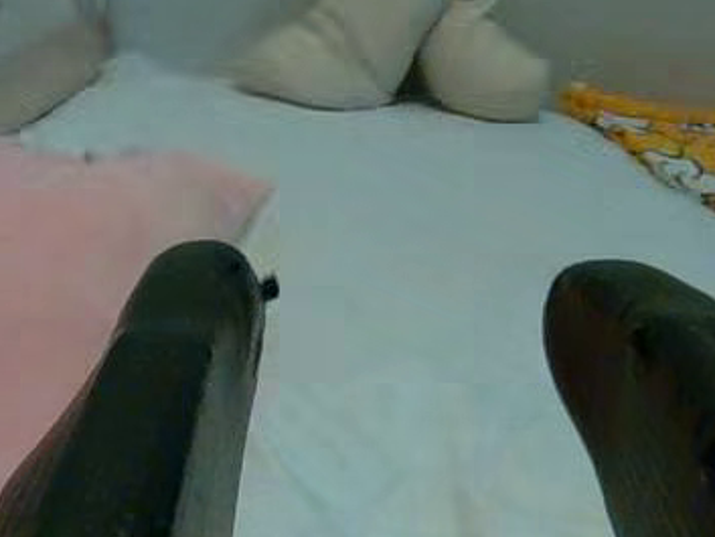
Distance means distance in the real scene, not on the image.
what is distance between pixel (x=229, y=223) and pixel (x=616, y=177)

approx 734 mm

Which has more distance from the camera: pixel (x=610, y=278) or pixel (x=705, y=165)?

The farther one is pixel (x=705, y=165).

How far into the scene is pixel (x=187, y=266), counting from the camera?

About 93 mm from the camera.

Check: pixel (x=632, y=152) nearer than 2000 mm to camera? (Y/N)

Y

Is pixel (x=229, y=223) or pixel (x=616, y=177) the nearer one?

Pixel (x=229, y=223) is in front.

